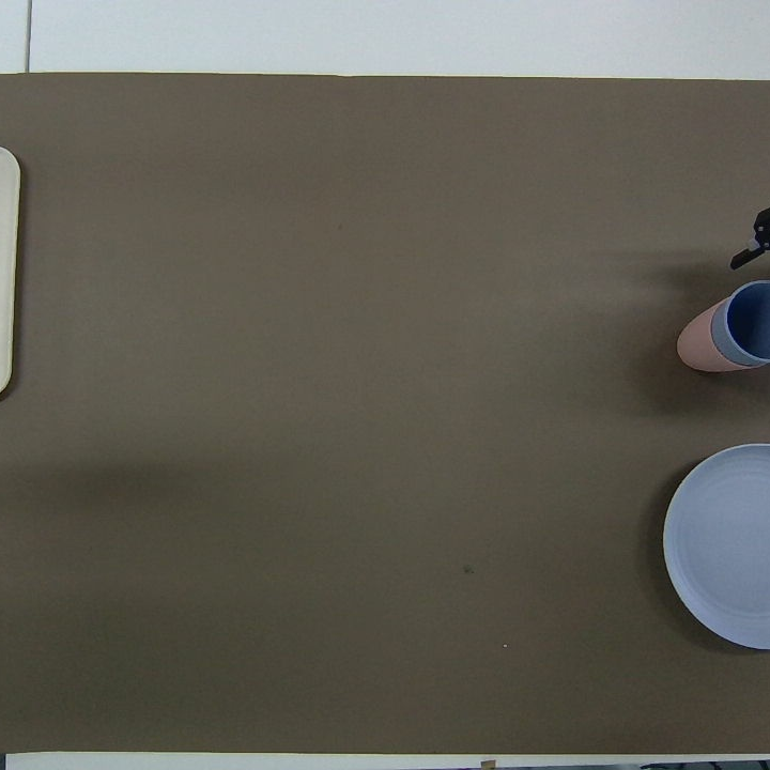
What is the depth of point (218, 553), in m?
0.839
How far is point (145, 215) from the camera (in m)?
0.884
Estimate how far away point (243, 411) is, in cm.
85.1
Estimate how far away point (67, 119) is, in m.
0.889
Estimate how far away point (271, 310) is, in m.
0.873
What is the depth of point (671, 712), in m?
0.814
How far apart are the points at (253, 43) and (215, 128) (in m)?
0.123
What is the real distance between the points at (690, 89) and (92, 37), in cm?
74.0
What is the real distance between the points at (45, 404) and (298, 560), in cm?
34.5
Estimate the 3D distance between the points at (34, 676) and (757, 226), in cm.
91.4
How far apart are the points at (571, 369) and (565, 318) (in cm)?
6.2
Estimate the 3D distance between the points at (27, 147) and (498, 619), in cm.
78.9
